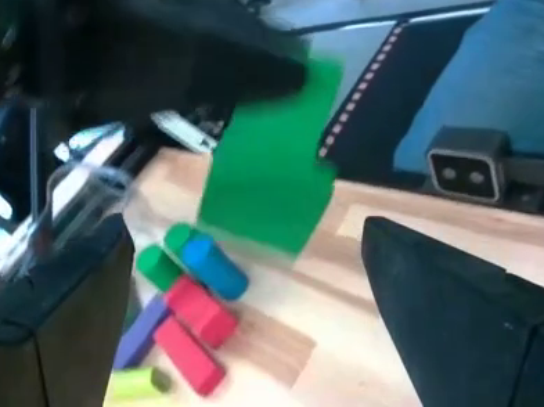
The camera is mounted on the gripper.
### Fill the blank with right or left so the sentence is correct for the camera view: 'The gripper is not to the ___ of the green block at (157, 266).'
left

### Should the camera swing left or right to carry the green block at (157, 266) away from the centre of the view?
right

